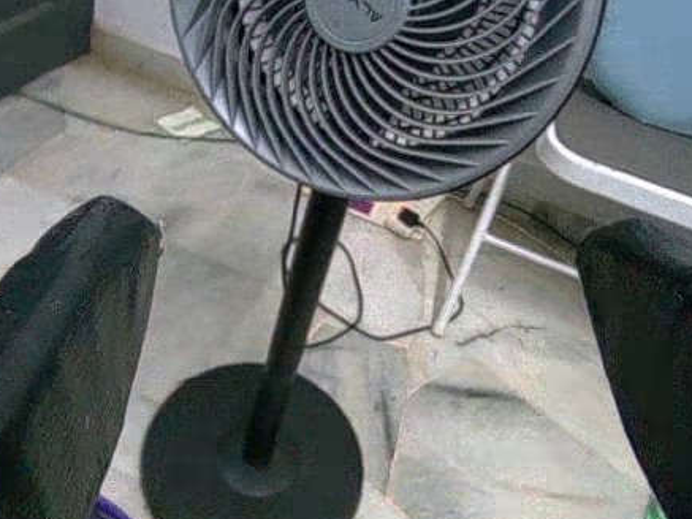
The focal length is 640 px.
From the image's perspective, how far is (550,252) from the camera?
49.42 inches

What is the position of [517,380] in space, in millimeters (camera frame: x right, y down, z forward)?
(264, 186, 1023)

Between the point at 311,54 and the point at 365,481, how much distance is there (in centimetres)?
62.4

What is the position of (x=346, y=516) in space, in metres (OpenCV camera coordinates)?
(-0.001, 0.310, 0.801)

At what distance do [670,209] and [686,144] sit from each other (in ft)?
0.533

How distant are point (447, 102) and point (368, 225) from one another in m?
0.831

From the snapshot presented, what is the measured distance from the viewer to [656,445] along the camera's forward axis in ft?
0.279

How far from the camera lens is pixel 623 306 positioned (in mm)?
91

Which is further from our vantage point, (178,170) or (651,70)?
(178,170)

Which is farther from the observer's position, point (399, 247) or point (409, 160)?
point (399, 247)

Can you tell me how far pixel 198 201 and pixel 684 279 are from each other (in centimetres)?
110.3

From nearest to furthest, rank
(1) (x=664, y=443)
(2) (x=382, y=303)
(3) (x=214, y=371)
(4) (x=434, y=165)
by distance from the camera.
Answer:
(1) (x=664, y=443) < (4) (x=434, y=165) < (3) (x=214, y=371) < (2) (x=382, y=303)

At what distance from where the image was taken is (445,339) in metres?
1.048

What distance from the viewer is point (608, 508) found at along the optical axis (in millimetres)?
910

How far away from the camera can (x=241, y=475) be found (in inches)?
31.52

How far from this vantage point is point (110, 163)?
114.4cm

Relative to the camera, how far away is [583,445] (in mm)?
970

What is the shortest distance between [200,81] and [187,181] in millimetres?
786

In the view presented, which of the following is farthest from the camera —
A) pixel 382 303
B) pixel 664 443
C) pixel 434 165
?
pixel 382 303

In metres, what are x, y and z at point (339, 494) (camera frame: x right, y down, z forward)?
(-0.009, 0.289, 0.816)

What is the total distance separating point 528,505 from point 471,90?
2.273 ft

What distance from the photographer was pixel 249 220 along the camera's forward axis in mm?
1131

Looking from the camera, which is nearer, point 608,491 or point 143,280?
point 143,280
